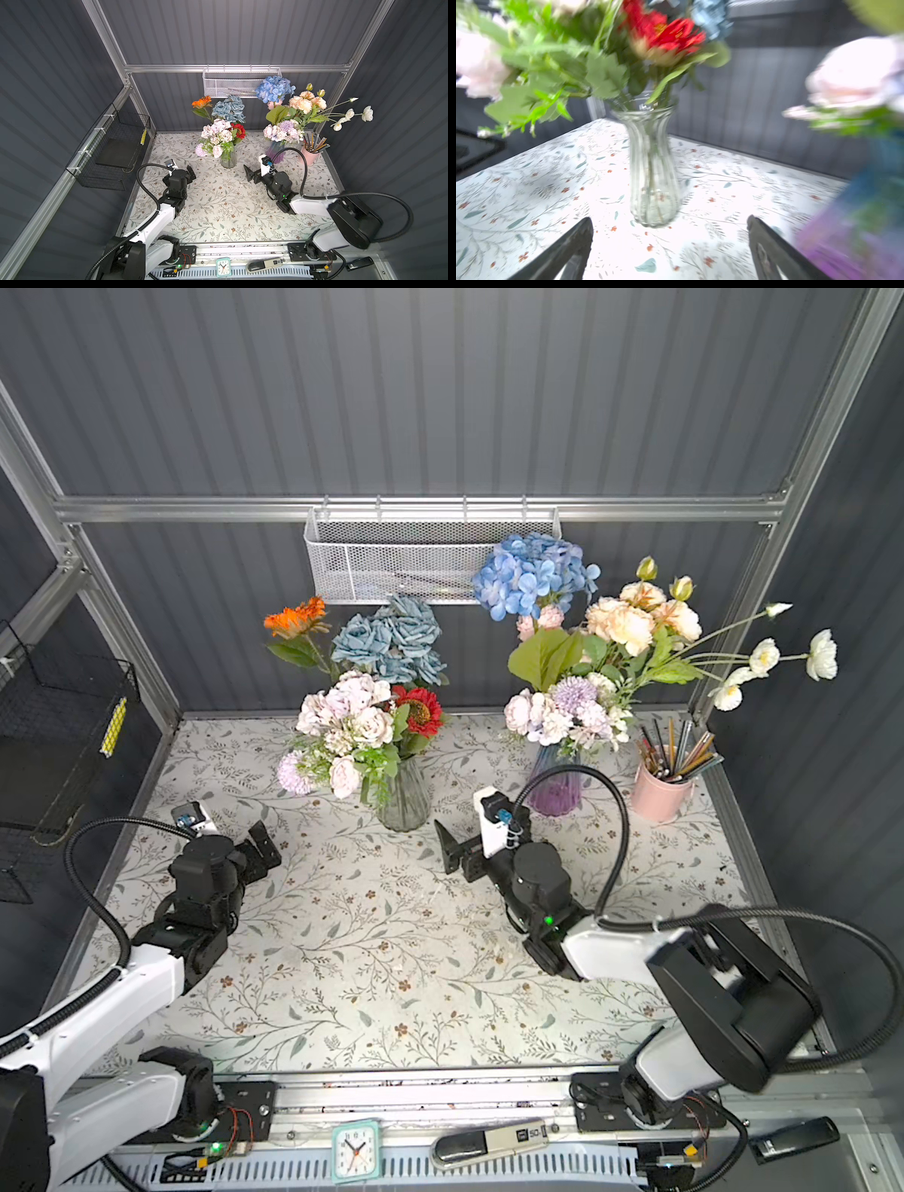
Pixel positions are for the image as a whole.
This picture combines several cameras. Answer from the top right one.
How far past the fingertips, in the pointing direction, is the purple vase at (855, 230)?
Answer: Approx. 4.6 centimetres.
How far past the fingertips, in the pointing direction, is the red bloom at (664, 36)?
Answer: Approx. 11.4 centimetres.
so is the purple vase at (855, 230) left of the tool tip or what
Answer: No
